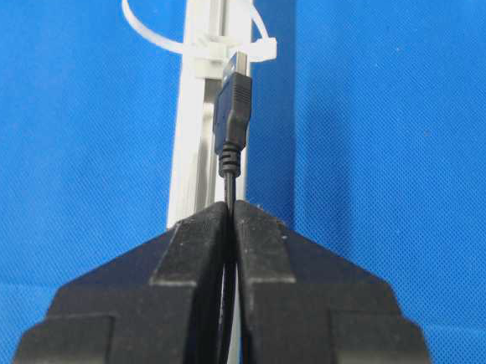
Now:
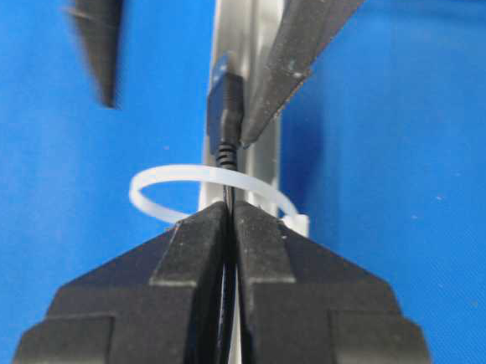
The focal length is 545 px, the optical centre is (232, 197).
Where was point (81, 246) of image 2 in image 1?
[83, 93]
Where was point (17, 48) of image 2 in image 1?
out of view
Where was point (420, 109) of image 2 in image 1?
out of view
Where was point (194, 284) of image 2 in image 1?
on the gripper
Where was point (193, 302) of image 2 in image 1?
on the gripper
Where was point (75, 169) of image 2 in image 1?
[76, 31]
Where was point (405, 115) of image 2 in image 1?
out of view
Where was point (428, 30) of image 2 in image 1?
out of view
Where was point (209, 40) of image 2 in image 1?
out of view
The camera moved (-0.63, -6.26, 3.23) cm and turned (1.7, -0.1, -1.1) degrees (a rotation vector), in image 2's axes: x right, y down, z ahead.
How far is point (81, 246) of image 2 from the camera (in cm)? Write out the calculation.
In image 1: (83, 93)
Lens distortion: small
Without the rotation = (83, 93) rotated by (-1.7, 0.1, 1.1) degrees = (87, 107)
Disparity in y = 107 - 246 = -139 px
Pixels from centre = 107 - 197 = -90 px
Depth = (focal length * move down - pixels from centre * move ahead) / disparity = (545 * (-6.26) - (-90) * 3.23) / (-139) = (-3411.7 - (-290.7)) / (-139) = -3121 / (-139) = 22.5 cm
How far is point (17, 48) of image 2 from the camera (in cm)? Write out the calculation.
In image 1: out of view, so can't triangulate
Depth by eye ~ 26.1 cm
